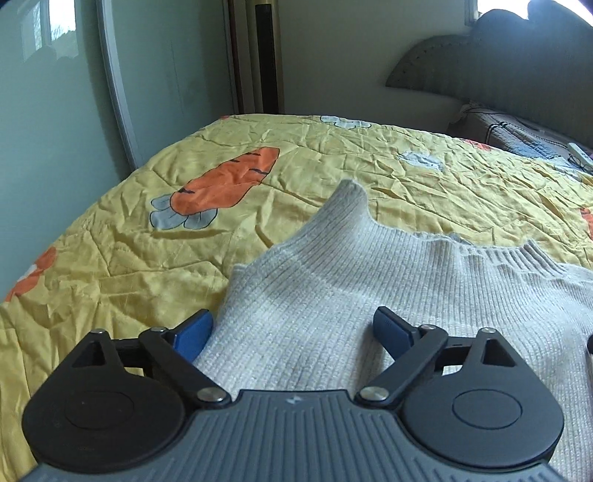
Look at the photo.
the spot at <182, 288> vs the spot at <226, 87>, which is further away the spot at <226, 87>
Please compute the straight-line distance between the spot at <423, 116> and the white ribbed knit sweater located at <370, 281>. 124.8 centimeters
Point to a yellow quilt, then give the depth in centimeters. <333, 159>, 36.6 centimeters
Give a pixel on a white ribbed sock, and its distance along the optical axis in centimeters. no white ribbed sock in this image
